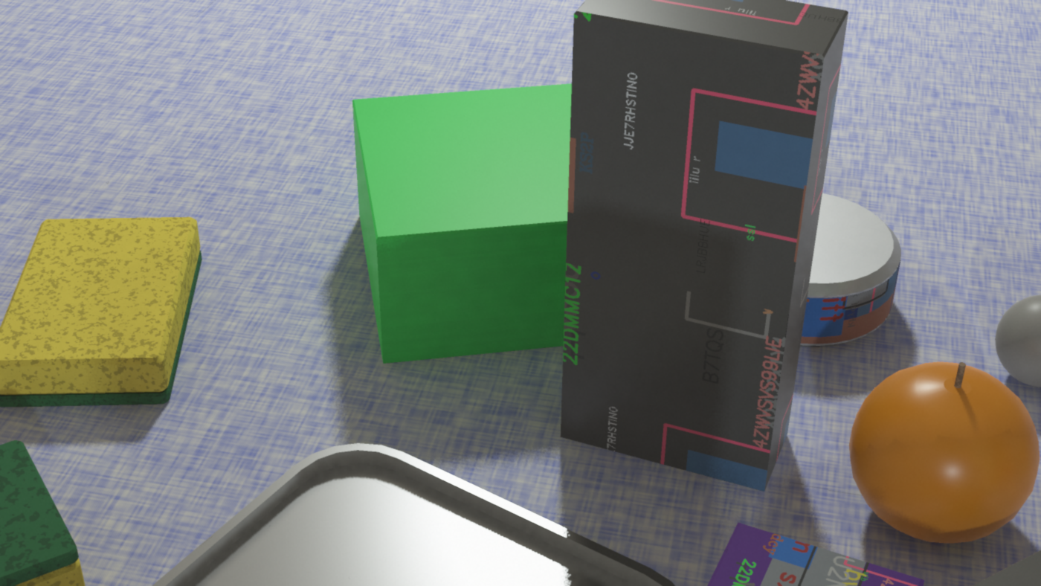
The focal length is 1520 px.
Operator: In terms of distance to the camera, which is greater: the box at [694, 224] or the sponge at [100, 312]?
a) the sponge
b) the box
Robot: a
Operator: In terms of distance to the camera, which is greater: the surface at [619, 59] or the surface at [866, 80]?
a) the surface at [866, 80]
b) the surface at [619, 59]
Robot: a
Operator: In terms of distance to the camera, which is greater: the surface at [561, 510] or the surface at [645, 19]?
a) the surface at [645, 19]
b) the surface at [561, 510]
Robot: b
Operator: In terms of distance to the camera, which is greater: the surface at [764, 237] or the surface at [500, 149]?
a) the surface at [764, 237]
b) the surface at [500, 149]
Robot: b
Operator: Next, the distance between the sponge at [100, 312] and the box at [694, 224].
a) 27.0 cm
b) 53.1 cm
Robot: a
Operator: What's the camera's distance to the surface at [399, 522]?
a) 144.1 cm
b) 91.8 cm
c) 58.5 cm
Robot: c
Operator: Say how far the surface at [645, 19] is from the surface at [561, 510].
a) 6.7 cm
b) 11.4 cm
c) 19.7 cm
d) 33.8 cm
Robot: c
